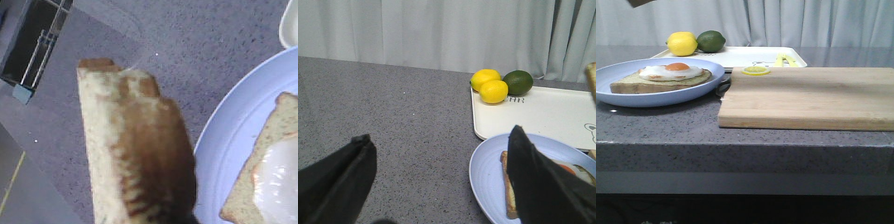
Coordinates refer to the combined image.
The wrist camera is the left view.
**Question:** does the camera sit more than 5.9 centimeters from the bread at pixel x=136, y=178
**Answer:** yes

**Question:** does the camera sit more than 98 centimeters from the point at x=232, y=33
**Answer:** no

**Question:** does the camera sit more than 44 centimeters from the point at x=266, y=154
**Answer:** no

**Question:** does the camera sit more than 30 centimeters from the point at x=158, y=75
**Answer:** yes

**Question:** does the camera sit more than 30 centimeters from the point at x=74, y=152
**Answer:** yes

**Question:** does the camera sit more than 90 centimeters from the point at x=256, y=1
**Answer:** no

